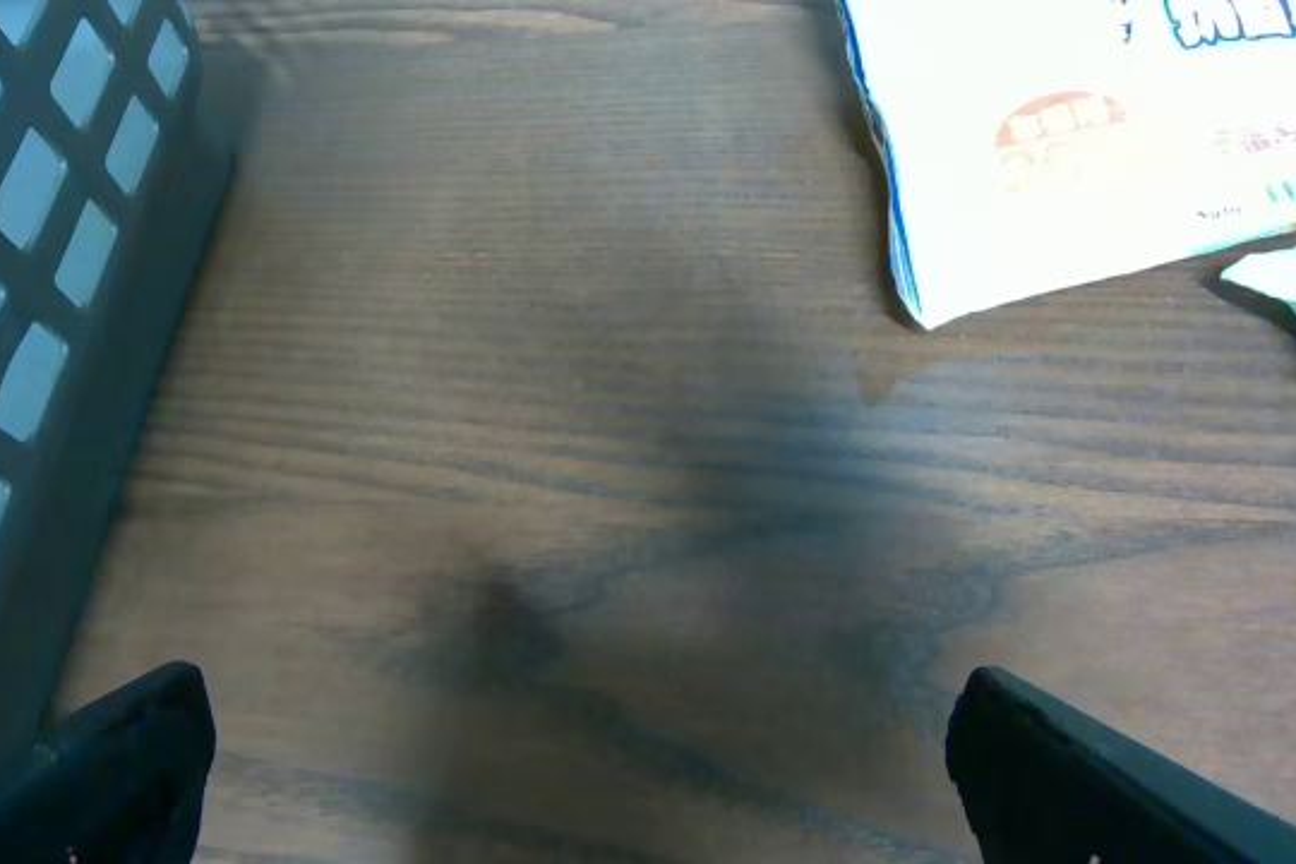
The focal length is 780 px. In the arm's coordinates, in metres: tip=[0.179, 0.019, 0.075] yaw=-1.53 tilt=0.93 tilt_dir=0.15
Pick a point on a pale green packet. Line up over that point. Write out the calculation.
Pale green packet: pixel (1292, 274)
Spot straight below the gripper: (620, 761)
Error right in the image ≈ 0.164 m
Error up in the image ≈ 0.106 m
Image right, in the arm's axes = (cos(yaw), sin(yaw)) = (cos(-1.53), sin(-1.53)) = (0.041, -0.999)
Image up, in the arm's axes = (-sin(yaw), cos(yaw)) = (0.999, 0.041)
Move = error right * image right + error up * image up = 0.164 * (0.041, -0.999) + 0.106 * (0.999, 0.041) = (0.113, -0.159) m
New position = tip + move = (0.179, 0.019) + (0.113, -0.159) = (0.292, -0.140) m
Length of the move = sqrt(0.113^2 + (-0.159)^2) = 0.195 m
Lined up to begin with (within 0.02 m)? 0.195 >= 0.02, so no
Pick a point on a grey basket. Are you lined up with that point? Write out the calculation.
Grey basket: pixel (18, 166)
Spot straight below the gripper: (620, 761)
Error right in the image ≈ -0.120 m
Error up in the image ≈ 0.109 m
Image right, in the arm's axes = (cos(yaw), sin(yaw)) = (cos(-1.53), sin(-1.53)) = (0.041, -0.999)
Image up, in the arm's axes = (-sin(yaw), cos(yaw)) = (0.999, 0.041)
Move = error right * image right + error up * image up = -0.120 * (0.041, -0.999) + 0.109 * (0.999, 0.041) = (0.104, 0.124) m
New position = tip + move = (0.179, 0.019) + (0.104, 0.124) = (0.283, 0.143) m
Length of the move = sqrt(0.104^2 + 0.124^2) = 0.162 m
Lined up (within 0.02 m)? 0.162 >= 0.02, so no
